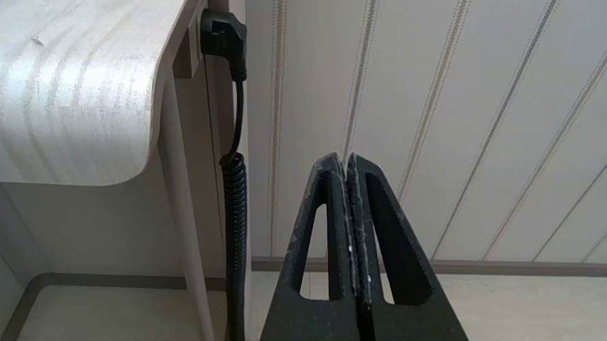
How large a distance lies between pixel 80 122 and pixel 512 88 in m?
0.618

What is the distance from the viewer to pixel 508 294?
3.310ft

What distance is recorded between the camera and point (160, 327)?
93.3 centimetres

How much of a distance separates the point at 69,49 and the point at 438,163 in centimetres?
64.5

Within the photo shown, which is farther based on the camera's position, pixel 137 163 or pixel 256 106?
pixel 256 106

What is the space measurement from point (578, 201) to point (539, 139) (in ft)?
0.726

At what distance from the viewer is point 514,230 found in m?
0.924

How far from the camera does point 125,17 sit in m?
0.284

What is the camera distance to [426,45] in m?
0.608

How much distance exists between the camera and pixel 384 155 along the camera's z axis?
0.759 meters

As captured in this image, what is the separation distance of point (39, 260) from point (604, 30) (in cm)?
110.6

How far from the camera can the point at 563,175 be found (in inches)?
31.64

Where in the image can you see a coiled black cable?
(235, 209)

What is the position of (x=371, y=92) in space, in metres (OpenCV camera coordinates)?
(0.102, -0.118, 0.663)

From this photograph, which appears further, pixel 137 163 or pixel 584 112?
pixel 584 112

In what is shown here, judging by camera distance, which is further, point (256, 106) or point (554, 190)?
point (554, 190)

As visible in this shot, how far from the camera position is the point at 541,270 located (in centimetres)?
102.4

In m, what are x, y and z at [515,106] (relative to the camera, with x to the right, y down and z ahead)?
(0.336, -0.101, 0.688)
